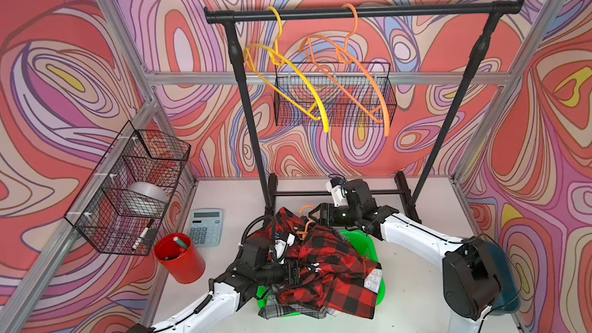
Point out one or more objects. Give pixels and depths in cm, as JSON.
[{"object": "black clothes rack", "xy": [490, 11], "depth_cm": 58.4}, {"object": "red plastic cup", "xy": [175, 251], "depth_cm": 84.6}, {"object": "grey tape roll", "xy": [149, 199], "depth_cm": 71.4}]
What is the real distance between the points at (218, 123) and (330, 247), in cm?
64.4
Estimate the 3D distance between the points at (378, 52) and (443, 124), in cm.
30.9
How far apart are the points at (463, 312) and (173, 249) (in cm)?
79.0
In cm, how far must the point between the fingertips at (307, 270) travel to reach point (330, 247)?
9.6
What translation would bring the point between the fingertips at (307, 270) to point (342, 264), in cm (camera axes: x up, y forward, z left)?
2.7, -4.0, -9.6
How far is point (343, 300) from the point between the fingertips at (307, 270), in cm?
13.7
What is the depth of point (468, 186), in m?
1.197
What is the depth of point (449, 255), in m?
0.514
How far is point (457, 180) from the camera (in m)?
1.267
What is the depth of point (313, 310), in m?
0.736
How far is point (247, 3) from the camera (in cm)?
77.7
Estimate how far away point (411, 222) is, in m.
0.624
